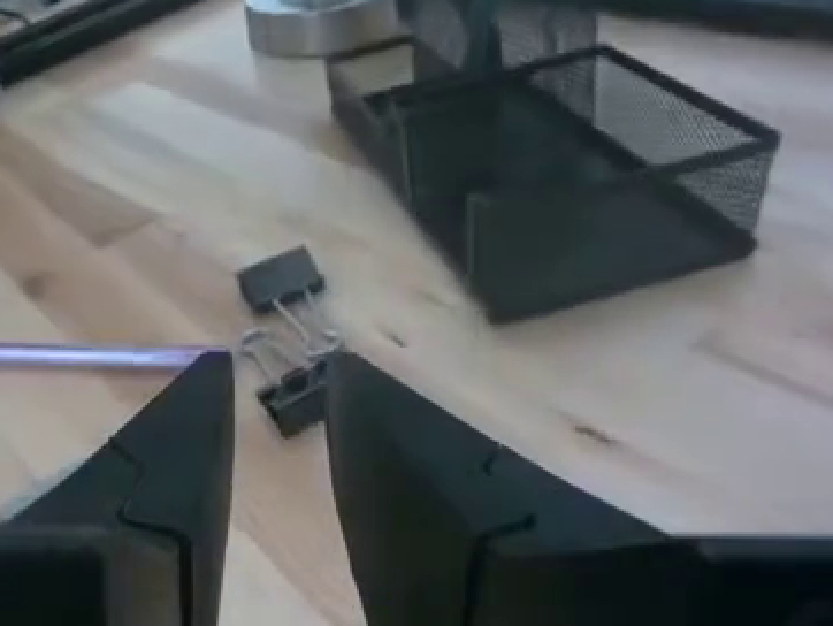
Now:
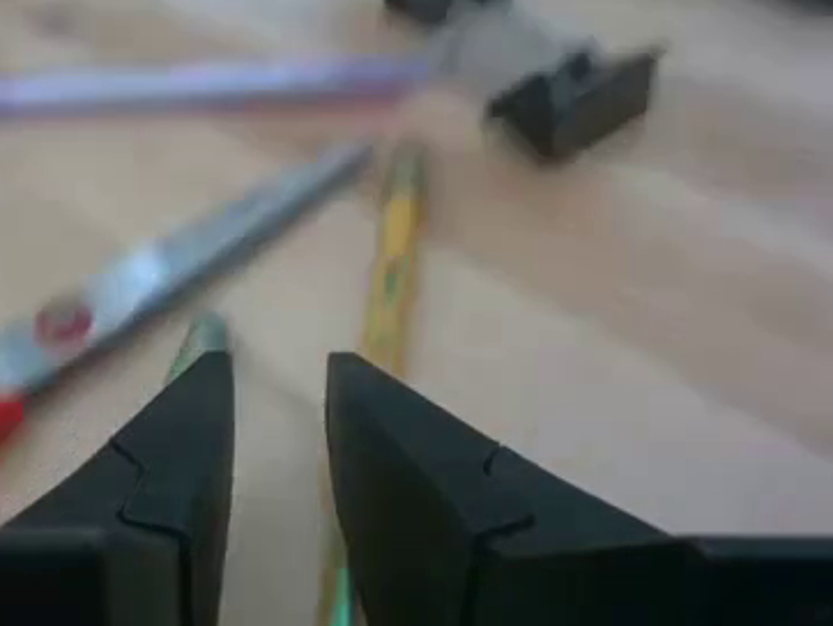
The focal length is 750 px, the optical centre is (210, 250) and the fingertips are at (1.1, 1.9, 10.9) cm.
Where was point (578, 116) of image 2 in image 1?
[291, 414]
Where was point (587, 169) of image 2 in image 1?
[308, 439]
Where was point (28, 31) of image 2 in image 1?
[18, 294]
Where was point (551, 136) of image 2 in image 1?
[280, 421]
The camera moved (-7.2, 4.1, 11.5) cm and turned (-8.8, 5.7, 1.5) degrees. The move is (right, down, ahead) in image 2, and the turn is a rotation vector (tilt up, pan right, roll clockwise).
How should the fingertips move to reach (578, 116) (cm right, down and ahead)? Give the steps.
Match in image 1: (291, 414)
Lens distortion: small
With the camera's turn undone = (291, 414) rotated by (8.8, -5.7, -1.5) degrees = (218, 295)
Disparity in x = 218 - 578 = -360 px
Pixels from centre = 218 - 210 = 8 px
Depth = (focal length * move right - pixels from centre * move ahead) / disparity = (750 * (-7.2) - 8 * 11.5) / (-360) = (-5400 - 92) / (-360) = -5492 / (-360) = 15.3 cm
Right of the camera = (x - centre x) * depth / focal length = (578 - 210) * 15.3 / 750 = 7.5 cm
Down from the camera = (y - centre y) * depth / focal length = (116 - 250) * 15.3 / 750 = -2.7 cm
Offset = (right, down, depth) - fingertips = (7.5, -2.7, 15.3) - (1.1, 1.9, 10.9) = (6.4, -4.6, 4.4) cm
Between the fingers? no
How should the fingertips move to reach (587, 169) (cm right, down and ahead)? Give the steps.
Match in image 1: (308, 439)
Lens distortion: small
With the camera's turn undone = (308, 439) rotated by (8.8, -5.7, -1.5) degrees = (234, 318)
Disparity in x = 234 - 587 = -353 px
Pixels from centre = 234 - 210 = 24 px
Depth = (focal length * move right - pixels from centre * move ahead) / disparity = (750 * (-7.2) - 24 * 11.5) / (-353) = (-5400 - 276) / (-353) = -5676 / (-353) = 16.1 cm
Right of the camera = (x - centre x) * depth / focal length = (587 - 210) * 16.1 / 750 = 8.1 cm
Down from the camera = (y - centre y) * depth / focal length = (169 - 250) * 16.1 / 750 = -1.7 cm
Offset = (right, down, depth) - fingertips = (8.1, -1.7, 16.1) - (1.1, 1.9, 10.9) = (7.0, -3.6, 5.2) cm
Between the fingers? no
